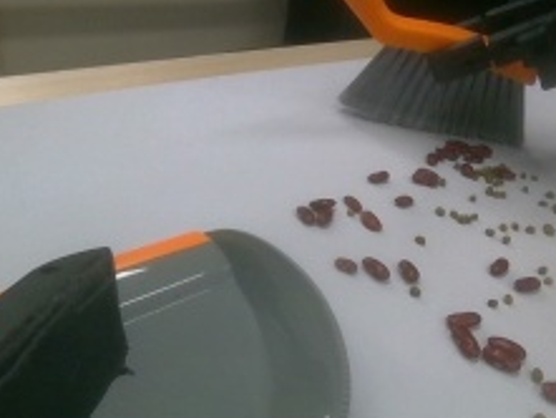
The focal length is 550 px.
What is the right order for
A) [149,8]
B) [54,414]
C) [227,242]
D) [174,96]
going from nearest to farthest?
[54,414]
[227,242]
[174,96]
[149,8]

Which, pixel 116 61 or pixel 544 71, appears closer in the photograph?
pixel 544 71

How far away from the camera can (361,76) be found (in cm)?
48.3

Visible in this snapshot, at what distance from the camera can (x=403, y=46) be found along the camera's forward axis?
376 millimetres

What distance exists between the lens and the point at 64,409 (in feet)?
0.238

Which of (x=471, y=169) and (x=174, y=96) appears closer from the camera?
(x=471, y=169)

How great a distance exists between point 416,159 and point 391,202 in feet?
0.215

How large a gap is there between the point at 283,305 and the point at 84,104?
0.235m

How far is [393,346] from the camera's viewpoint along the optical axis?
22.4cm

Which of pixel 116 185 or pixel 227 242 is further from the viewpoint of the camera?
pixel 116 185

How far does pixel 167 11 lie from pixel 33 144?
4.538 feet

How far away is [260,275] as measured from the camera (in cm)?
23.3

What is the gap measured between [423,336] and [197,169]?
0.165m

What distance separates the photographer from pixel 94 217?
276 mm

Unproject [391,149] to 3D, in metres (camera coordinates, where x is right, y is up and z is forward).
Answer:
(0.080, 0.041, 0.383)

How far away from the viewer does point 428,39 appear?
36.8 cm

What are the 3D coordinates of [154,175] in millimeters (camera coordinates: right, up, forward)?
(-69, 19, 317)

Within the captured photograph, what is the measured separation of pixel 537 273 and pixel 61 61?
1462 mm

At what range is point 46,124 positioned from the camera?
350 millimetres

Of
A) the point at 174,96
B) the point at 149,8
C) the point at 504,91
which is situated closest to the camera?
the point at 174,96

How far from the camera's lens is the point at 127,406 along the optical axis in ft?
0.608

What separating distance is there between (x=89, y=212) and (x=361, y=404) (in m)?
0.165

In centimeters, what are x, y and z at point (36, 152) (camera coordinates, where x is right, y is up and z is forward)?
(-13.7, 3.2, 32.2)
